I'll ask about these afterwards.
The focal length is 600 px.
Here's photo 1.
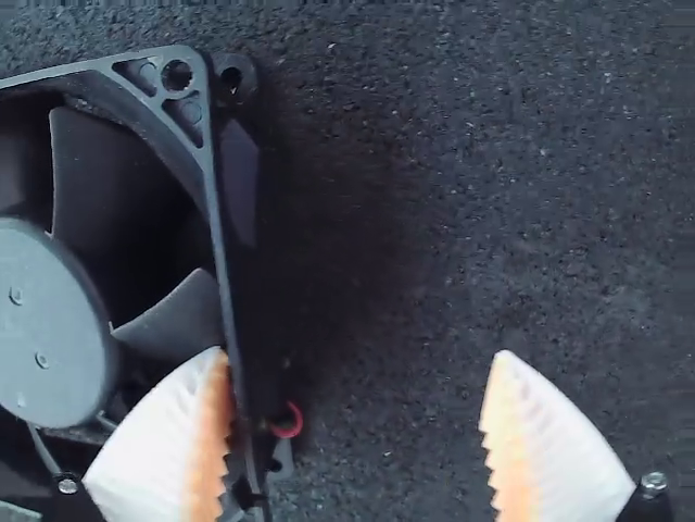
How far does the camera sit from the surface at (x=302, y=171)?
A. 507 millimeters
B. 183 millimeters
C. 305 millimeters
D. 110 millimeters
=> D
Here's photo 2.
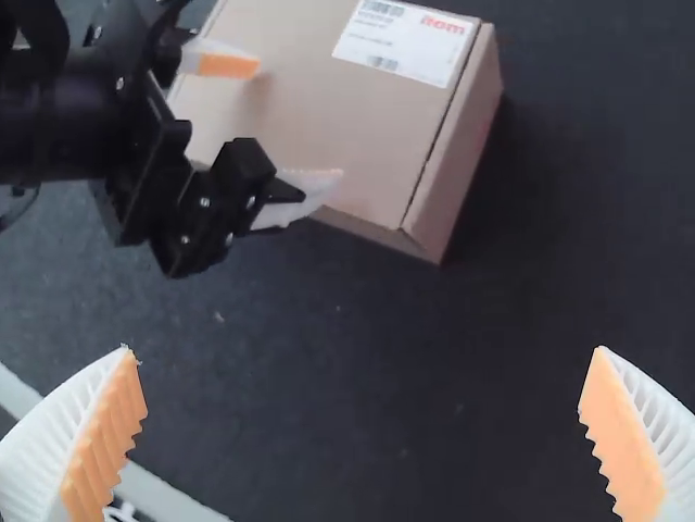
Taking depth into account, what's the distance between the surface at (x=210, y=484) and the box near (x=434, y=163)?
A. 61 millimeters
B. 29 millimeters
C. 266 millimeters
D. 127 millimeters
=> C
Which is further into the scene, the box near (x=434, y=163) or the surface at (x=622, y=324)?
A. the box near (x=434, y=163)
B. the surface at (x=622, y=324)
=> B
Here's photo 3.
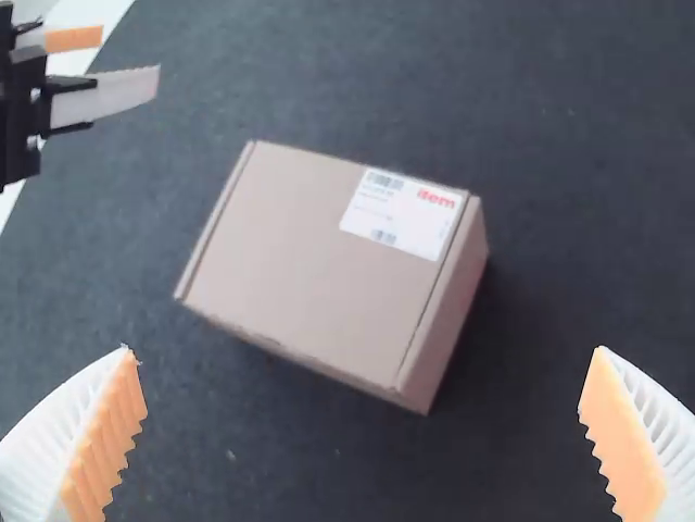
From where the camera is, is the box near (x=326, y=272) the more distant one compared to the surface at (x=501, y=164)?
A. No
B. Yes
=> A
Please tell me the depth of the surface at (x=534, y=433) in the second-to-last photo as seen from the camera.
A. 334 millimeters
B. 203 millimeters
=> A
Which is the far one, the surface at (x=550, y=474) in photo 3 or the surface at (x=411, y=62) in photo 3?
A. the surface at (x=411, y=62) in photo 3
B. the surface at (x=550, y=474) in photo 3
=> A
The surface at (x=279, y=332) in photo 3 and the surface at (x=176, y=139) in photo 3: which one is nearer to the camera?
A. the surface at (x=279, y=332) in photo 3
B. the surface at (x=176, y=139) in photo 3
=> A
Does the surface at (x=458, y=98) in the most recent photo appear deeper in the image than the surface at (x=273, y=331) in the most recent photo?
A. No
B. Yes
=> B
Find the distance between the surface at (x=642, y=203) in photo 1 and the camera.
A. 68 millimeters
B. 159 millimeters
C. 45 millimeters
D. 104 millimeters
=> D
